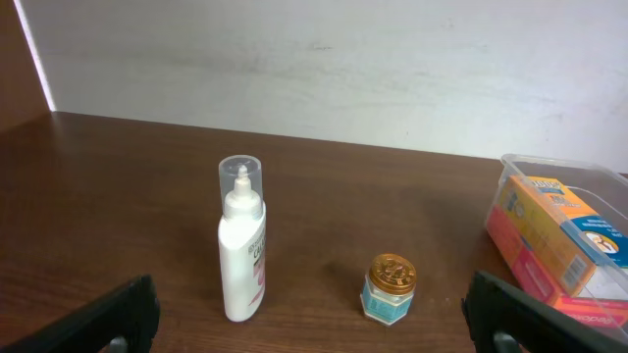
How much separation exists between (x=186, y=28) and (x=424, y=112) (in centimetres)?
45.4

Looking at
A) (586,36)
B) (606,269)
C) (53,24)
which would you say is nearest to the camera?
(606,269)

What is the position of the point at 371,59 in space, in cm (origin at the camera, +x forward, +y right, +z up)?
(55.6, 9.7, 20.6)

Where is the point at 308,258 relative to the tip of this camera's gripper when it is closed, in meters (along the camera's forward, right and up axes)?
(0.250, -0.007, -0.054)

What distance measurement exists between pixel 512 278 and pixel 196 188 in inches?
15.93

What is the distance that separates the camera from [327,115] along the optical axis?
61.2 centimetres

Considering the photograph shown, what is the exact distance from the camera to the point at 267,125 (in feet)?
2.070

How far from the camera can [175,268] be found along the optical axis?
1.036 feet

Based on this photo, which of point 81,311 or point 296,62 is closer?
point 81,311

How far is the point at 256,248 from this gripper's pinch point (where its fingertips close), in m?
0.154

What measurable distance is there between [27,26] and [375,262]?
0.741 metres

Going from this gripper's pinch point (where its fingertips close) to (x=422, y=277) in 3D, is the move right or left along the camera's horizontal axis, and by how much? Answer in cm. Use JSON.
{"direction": "right", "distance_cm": 11.4}

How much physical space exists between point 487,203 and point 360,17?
0.360 metres

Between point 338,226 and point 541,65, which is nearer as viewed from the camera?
point 338,226

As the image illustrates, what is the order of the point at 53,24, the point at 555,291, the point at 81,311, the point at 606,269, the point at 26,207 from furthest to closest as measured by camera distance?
the point at 53,24
the point at 26,207
the point at 555,291
the point at 606,269
the point at 81,311

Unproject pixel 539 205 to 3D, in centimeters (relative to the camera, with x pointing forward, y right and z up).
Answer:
(32.1, 22.7, -2.9)

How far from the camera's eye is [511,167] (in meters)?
0.366

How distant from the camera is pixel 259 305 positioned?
28.7 cm

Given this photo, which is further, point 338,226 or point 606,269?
point 338,226

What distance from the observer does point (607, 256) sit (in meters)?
0.255

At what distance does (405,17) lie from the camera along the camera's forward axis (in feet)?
1.707

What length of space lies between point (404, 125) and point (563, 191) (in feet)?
1.002

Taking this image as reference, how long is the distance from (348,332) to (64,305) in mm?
244

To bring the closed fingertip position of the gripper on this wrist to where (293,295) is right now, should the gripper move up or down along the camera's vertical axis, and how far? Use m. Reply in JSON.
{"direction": "down", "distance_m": 0.078}

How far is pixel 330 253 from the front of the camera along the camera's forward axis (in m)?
0.356

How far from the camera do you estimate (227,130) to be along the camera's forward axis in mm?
628

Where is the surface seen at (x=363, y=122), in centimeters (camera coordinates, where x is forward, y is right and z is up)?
(61.4, 9.2, 10.6)
